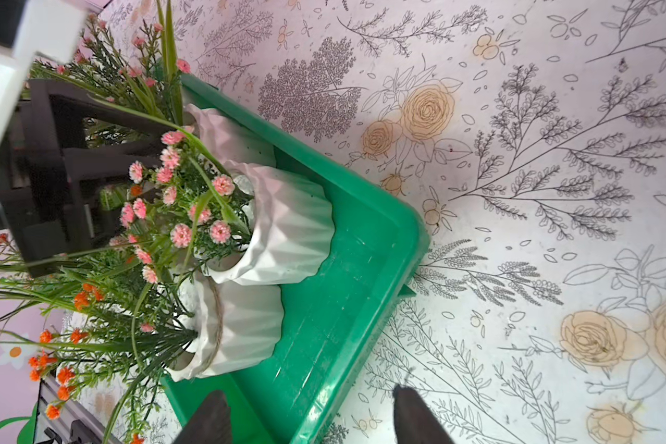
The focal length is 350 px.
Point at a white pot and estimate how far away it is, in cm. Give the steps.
Pixel: (236, 320)
Opposite edges: (186, 326), (278, 340)
Size in pixels = √((278 - 186)² + (340 - 326)²) = 93 px
Physical size ≈ 8.0 cm
Distance from the camera = focal length · physical size / size in pixels = 350 · 8.0 / 93 = 30.1 cm
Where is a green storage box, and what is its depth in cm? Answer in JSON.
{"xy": [285, 396], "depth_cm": 30.8}
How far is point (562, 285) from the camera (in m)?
0.194
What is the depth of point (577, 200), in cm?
19.3
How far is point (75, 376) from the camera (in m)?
0.211
